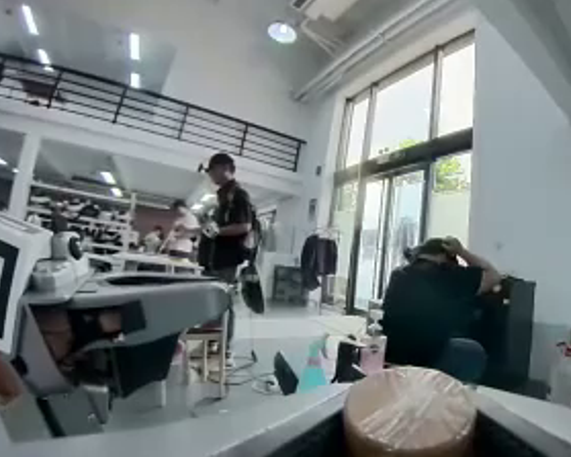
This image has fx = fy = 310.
Which of the spot at (x=215, y=382) or the spot at (x=220, y=50) is the shorter distance from the camera? The spot at (x=215, y=382), I think.
Which has the larger distance to the camera, the spot at (x=400, y=164) or the spot at (x=226, y=113)? The spot at (x=226, y=113).
the camera and the spot at (x=535, y=257) less than 12 feet apart? yes
For this image, determine the depth of the spot at (x=424, y=148). Somewhere near 14.0 feet.
How far is the spot at (x=215, y=382) located from the spot at (x=535, y=257)? 9.5 feet
